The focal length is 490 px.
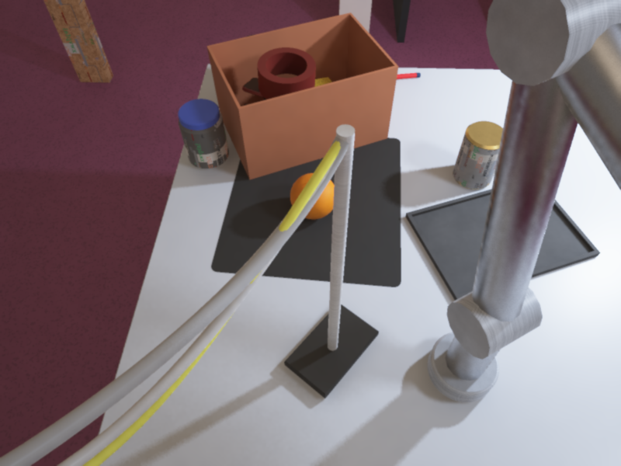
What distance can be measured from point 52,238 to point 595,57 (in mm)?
1672

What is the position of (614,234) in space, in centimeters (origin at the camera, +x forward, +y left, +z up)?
(86.4, -53.4, -0.2)

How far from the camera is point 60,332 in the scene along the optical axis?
4.660 ft

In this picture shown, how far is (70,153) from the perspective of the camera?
1867 mm

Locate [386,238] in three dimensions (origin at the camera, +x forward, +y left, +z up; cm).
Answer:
(86.2, -13.4, -1.0)

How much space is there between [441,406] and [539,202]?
0.374 meters

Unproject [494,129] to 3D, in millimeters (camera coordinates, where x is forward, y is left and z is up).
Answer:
(869, -324, 183)

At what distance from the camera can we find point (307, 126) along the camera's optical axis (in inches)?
35.62

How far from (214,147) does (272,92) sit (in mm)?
151

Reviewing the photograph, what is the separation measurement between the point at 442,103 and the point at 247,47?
17.27 inches

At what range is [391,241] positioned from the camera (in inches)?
33.79

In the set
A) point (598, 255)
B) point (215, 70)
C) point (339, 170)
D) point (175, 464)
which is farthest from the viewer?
point (215, 70)

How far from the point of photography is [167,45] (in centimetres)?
229.6

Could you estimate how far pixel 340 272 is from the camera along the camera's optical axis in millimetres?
555

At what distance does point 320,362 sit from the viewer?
0.712 metres

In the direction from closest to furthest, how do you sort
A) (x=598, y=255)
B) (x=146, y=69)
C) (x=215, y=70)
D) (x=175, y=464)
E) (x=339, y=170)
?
(x=339, y=170) → (x=175, y=464) → (x=598, y=255) → (x=215, y=70) → (x=146, y=69)

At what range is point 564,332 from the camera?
75.3 centimetres

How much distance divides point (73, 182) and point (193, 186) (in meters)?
1.050

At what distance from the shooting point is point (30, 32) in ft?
7.795

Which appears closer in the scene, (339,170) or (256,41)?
(339,170)

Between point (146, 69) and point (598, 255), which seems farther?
point (146, 69)

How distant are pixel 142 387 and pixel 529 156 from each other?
0.593m

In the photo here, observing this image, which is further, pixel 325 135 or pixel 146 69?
pixel 146 69
